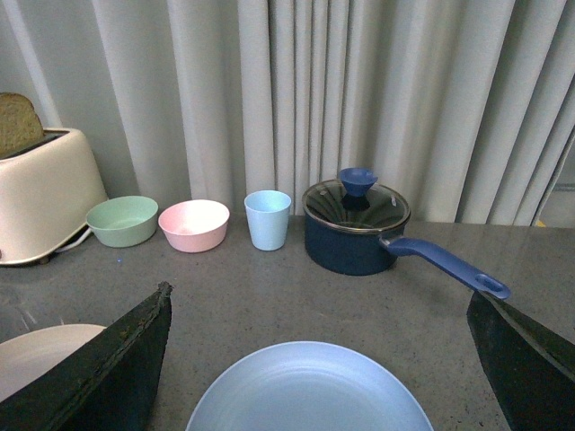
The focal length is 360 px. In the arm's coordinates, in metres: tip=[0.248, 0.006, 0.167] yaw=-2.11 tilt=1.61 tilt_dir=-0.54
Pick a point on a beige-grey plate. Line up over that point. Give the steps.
Beige-grey plate: at (31, 355)
Where the gripper would land: below the picture
Offset right in the picture ≈ -0.300 m
Offset up in the picture ≈ 0.198 m
Picture right, in the arm's axes = (cos(yaw), sin(yaw)) = (cos(-2.11), sin(-2.11)) = (-0.513, -0.858)
Picture up, in the arm's axes = (-sin(yaw), cos(yaw)) = (0.858, -0.513)
Move = offset right · picture right + offset up · picture up = -0.300 · (-0.513, -0.858) + 0.198 · (0.858, -0.513) = (0.324, 0.156) m
Goal = tip + move = (0.248, 0.006) + (0.324, 0.156) = (0.572, 0.162) m
Length of the move = √(0.324² + 0.156²) = 0.360 m
Lined up before moving (within 0.02 m)? 0.360 ≥ 0.02, so no
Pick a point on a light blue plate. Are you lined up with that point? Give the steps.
Light blue plate: at (310, 391)
Where the gripper would land: below the picture
Offset right in the picture ≈ 0.006 m
Offset up in the picture ≈ 0.167 m
Picture right, in the arm's axes = (cos(yaw), sin(yaw)) = (cos(-2.11), sin(-2.11)) = (-0.513, -0.858)
Picture up, in the arm's axes = (-sin(yaw), cos(yaw)) = (0.858, -0.513)
Move = offset right · picture right + offset up · picture up = 0.006 · (-0.513, -0.858) + 0.167 · (0.858, -0.513) = (0.140, -0.091) m
Goal = tip + move = (0.248, 0.006) + (0.140, -0.091) = (0.388, -0.085) m
Length of the move = √(0.140² + (-0.091)²) = 0.167 m
Lined up (within 0.02 m)? 0.167 ≥ 0.02, so no
